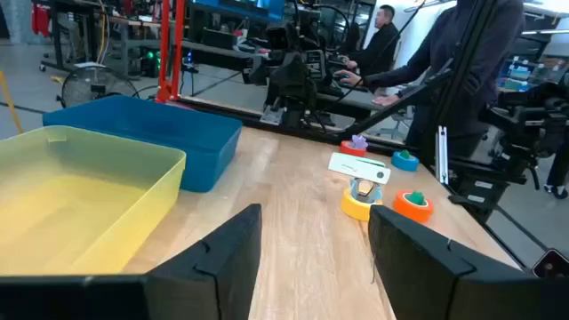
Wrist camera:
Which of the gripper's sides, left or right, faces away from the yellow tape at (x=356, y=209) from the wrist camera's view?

Left

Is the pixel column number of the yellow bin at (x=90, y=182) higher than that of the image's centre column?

No

